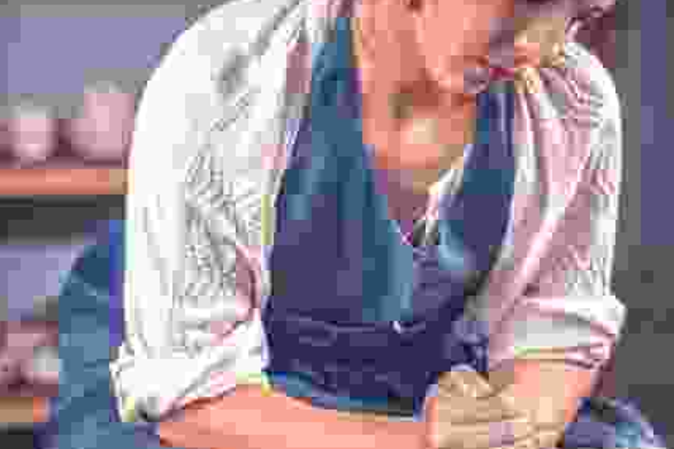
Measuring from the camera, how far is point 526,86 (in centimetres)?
128

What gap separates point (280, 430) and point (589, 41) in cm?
143

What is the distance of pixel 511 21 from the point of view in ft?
3.55

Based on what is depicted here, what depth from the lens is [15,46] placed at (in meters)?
3.07

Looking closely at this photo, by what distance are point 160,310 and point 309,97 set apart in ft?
0.62

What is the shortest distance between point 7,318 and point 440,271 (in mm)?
1883

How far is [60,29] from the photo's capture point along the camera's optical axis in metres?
3.09

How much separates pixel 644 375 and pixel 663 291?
0.27 metres

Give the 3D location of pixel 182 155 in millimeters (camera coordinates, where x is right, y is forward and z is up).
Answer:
(-101, 1158, 45)

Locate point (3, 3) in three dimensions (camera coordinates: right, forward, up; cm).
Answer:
(-58, 306, 38)

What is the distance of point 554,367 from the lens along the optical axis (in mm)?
1278

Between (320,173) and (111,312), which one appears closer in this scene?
(320,173)

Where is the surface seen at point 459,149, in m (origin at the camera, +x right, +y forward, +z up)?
(0.09, 1.26, 0.05)

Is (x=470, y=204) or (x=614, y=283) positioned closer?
(x=470, y=204)

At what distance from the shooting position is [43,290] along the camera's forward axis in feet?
10.4

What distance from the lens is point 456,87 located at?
45.7 inches

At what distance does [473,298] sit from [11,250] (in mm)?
1942

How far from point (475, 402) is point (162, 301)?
0.22 m

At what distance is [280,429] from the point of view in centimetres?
114

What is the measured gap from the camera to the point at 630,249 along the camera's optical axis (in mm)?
3695

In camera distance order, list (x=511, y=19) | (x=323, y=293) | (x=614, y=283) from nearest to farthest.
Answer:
1. (x=511, y=19)
2. (x=323, y=293)
3. (x=614, y=283)

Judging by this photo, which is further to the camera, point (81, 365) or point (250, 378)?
point (81, 365)

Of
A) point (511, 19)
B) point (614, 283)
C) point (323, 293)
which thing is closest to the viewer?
point (511, 19)
